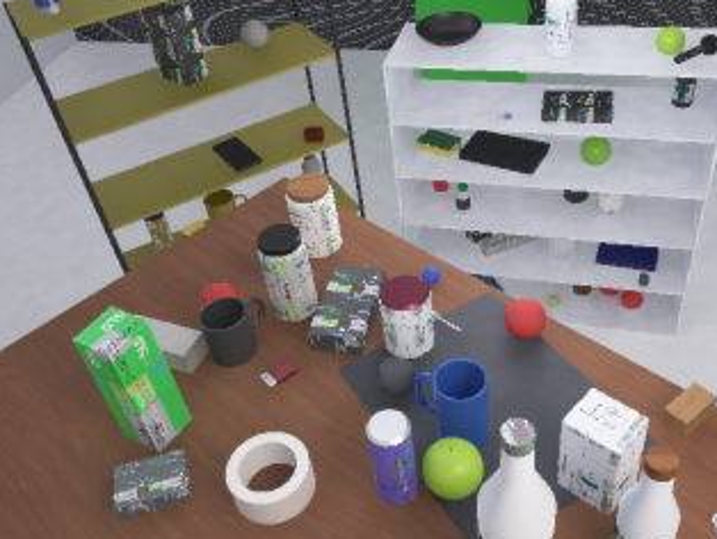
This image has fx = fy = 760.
So how far away from us is the block located at (688,409) in this picture? I need it in meters. No need to be exact. Number only. Answer: 0.96
quick check: the jar located at (286,272) or the box located at (133,377) closer to cam? Answer: box
Let me know the depth of the point at (405,39). I need it in meters. No need to be exact. Number only. Answer: 2.02
Which object lies further away from the lens, the point at (165,10) or the point at (167,380)? Answer: point at (165,10)
